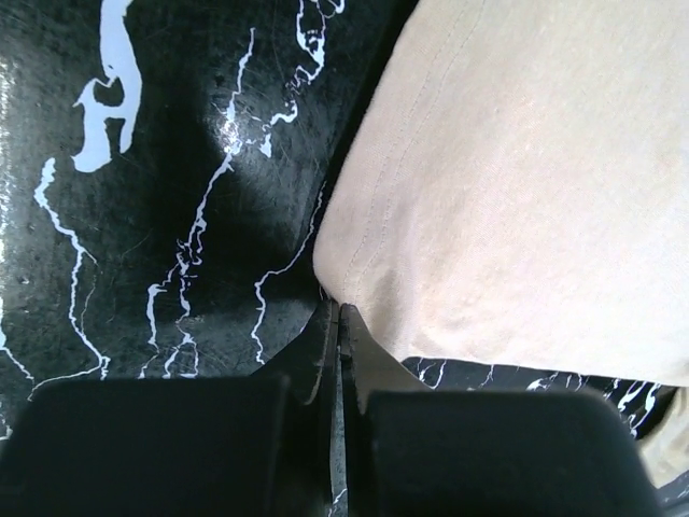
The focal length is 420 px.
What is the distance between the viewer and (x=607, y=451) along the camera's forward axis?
0.031 m

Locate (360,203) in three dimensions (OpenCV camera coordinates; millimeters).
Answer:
(5, -21, 147)

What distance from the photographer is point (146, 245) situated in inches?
4.85

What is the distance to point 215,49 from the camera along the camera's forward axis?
0.361ft

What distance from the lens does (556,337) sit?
238 millimetres

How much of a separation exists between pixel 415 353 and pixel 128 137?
14.2 centimetres

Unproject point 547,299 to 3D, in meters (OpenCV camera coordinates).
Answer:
(0.106, 0.020, 0.219)

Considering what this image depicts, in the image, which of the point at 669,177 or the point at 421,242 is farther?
the point at 669,177

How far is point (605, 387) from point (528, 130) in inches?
8.97

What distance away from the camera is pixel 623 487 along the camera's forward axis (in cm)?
2.9

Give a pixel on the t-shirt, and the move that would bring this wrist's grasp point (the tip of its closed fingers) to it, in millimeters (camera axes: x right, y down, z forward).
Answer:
(517, 194), offset (75, -48, 29)

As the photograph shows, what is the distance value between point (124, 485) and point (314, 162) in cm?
11.6

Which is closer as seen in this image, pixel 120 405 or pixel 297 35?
pixel 120 405

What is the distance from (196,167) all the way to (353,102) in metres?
0.052

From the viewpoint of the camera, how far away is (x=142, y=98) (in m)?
0.107

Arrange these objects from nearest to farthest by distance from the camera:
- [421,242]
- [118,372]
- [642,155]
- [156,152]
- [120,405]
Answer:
[120,405] → [156,152] → [118,372] → [421,242] → [642,155]

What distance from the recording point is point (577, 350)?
255mm

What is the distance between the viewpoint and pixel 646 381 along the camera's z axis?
1.074 ft
